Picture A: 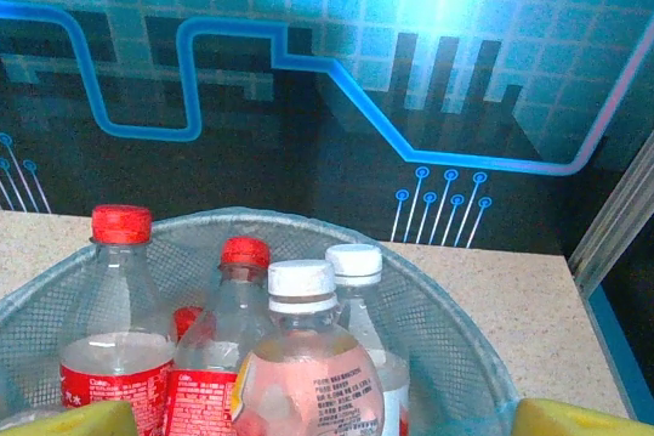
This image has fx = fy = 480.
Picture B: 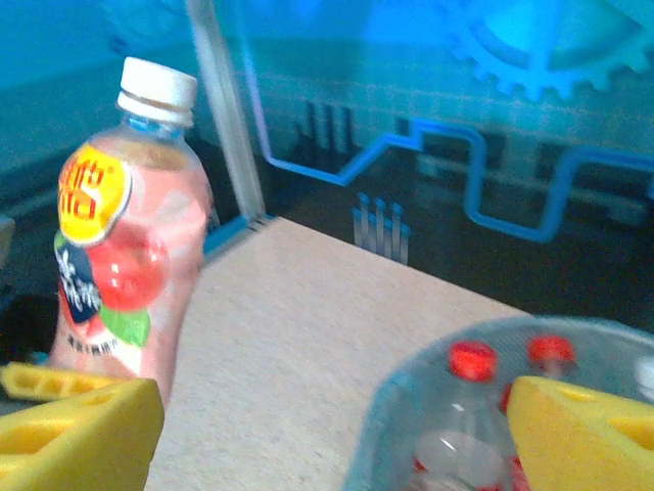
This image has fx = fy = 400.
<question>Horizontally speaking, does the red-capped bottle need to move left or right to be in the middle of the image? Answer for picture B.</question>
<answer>Left</answer>
